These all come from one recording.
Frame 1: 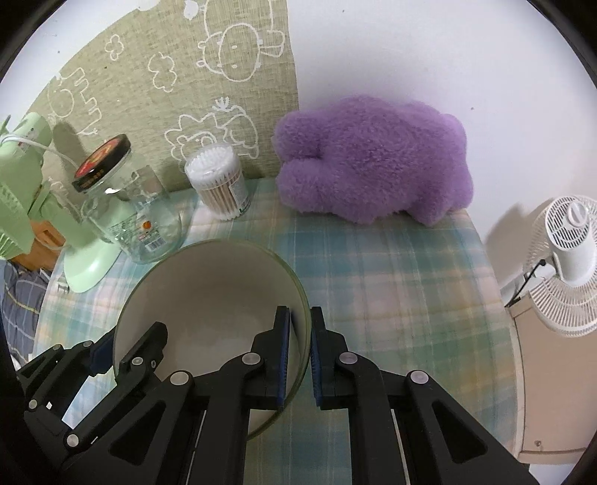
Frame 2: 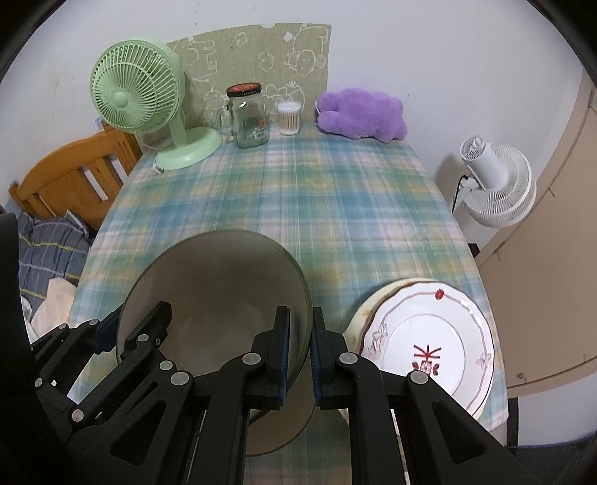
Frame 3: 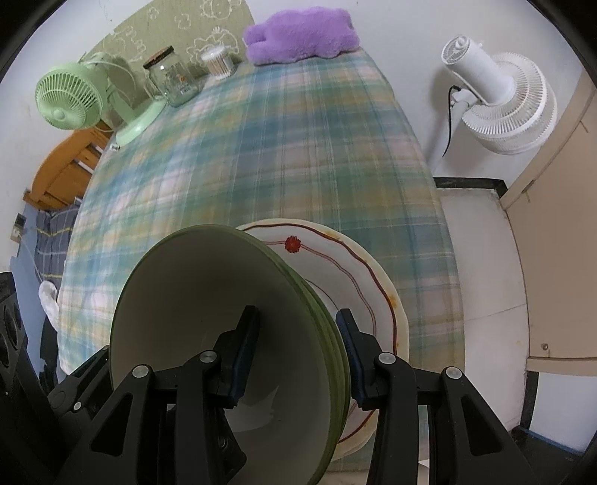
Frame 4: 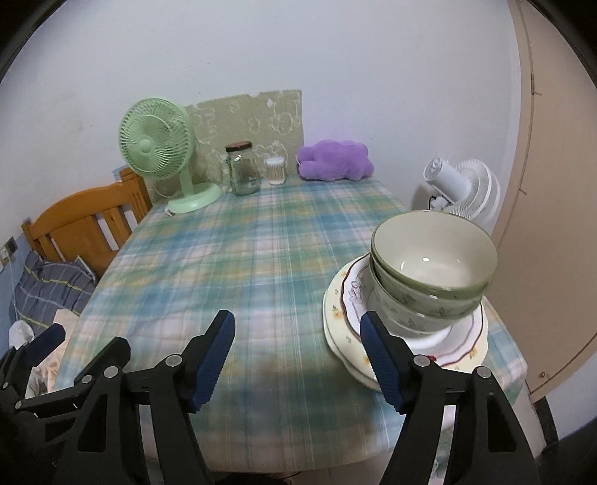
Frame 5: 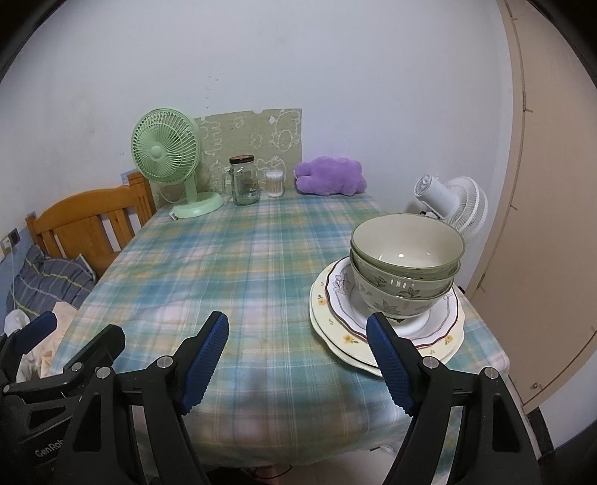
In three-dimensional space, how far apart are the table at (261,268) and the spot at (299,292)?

8.9 cm

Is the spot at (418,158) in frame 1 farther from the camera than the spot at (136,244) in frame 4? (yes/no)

No

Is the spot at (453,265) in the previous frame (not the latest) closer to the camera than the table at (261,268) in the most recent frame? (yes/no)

Yes

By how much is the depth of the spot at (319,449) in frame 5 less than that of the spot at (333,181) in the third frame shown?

7.6 cm

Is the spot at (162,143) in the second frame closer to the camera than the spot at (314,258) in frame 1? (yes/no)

No

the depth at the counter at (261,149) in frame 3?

27.0 cm

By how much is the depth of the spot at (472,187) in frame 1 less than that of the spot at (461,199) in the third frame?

70.0 cm

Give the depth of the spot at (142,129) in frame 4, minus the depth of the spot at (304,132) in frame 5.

-30.4 cm

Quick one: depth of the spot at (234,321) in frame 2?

16.6 cm

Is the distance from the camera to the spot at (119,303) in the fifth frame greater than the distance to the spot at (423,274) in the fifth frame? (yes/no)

Yes

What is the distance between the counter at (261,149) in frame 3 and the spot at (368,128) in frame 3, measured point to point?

14.0 cm

